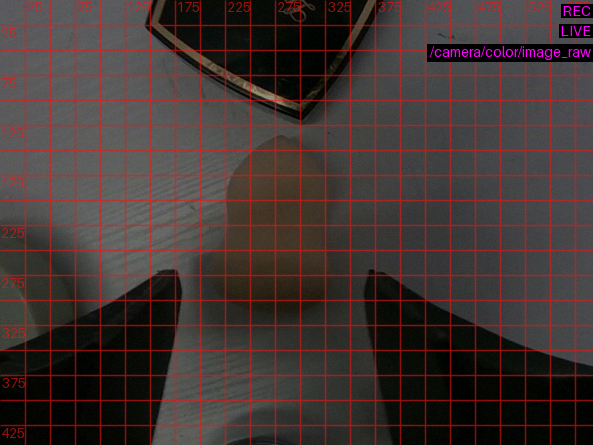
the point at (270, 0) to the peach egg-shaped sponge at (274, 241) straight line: 8cm
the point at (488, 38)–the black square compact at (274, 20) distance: 8cm
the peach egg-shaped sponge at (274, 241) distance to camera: 13cm
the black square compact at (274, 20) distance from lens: 14cm
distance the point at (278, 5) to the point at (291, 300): 9cm
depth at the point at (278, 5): 14cm
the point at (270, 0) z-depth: 14cm
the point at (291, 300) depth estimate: 14cm
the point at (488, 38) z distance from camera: 15cm
